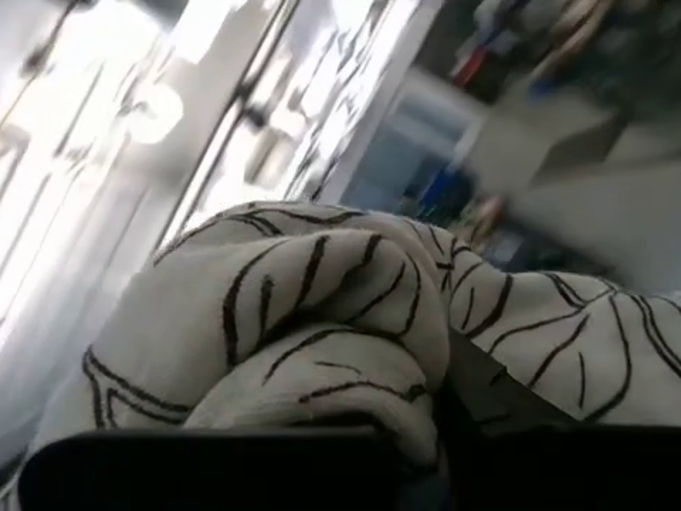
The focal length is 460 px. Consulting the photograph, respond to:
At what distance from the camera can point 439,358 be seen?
0.260ft

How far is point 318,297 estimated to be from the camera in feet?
0.28

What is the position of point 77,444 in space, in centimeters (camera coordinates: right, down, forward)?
(-2.0, 1.4, 3.6)

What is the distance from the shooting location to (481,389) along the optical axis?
68 millimetres

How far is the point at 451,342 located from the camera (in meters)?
0.09

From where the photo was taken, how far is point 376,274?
0.287 feet

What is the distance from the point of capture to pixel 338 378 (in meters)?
0.07

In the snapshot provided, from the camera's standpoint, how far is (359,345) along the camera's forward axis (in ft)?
0.26

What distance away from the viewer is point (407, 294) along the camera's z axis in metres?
0.09

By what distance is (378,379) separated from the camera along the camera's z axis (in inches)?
2.82

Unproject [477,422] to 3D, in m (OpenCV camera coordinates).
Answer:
(0.018, 0.022, 0.059)
